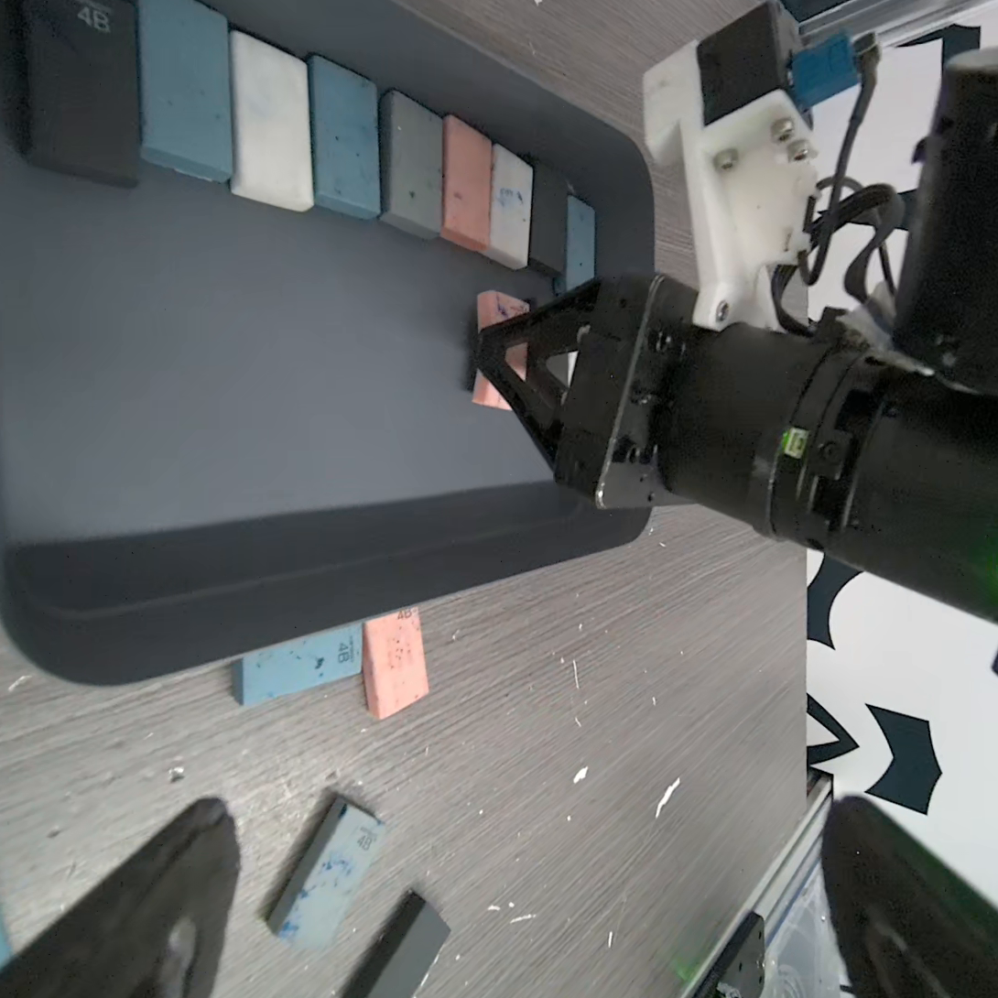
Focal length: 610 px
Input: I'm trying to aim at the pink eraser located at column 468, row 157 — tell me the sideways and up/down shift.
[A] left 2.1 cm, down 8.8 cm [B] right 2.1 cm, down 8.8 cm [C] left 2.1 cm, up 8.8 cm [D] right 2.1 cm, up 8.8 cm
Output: [C] left 2.1 cm, up 8.8 cm
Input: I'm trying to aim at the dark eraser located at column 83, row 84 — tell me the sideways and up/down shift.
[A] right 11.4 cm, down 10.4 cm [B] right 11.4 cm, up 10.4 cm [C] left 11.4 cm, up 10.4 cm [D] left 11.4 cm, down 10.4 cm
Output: [C] left 11.4 cm, up 10.4 cm
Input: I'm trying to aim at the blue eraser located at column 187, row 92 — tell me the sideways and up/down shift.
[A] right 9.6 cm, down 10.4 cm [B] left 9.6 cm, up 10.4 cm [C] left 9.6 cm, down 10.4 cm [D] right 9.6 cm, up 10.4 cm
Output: [B] left 9.6 cm, up 10.4 cm
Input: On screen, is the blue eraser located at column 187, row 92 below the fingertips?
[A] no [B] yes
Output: [A] no
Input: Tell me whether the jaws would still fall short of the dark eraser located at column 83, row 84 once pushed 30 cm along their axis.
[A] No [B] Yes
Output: [A] No
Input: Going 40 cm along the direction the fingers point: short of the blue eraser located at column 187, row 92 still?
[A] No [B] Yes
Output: [A] No
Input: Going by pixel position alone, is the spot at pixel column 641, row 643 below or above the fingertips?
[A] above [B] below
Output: [A] above
